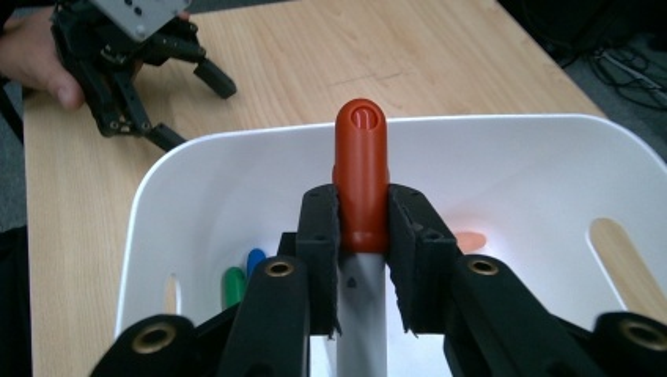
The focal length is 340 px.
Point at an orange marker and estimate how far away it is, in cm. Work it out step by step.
Pixel: (359, 168)
Edge pixels: (334, 175), (387, 175)
Size in the image = 387 - 334 = 53 px
Physical size ~ 1.7 cm
Distance = focal length * physical size / size in the image = 340 * 1.7 / 53 = 10.9 cm
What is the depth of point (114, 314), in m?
0.243
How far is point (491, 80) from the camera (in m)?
0.417
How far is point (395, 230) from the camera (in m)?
0.092
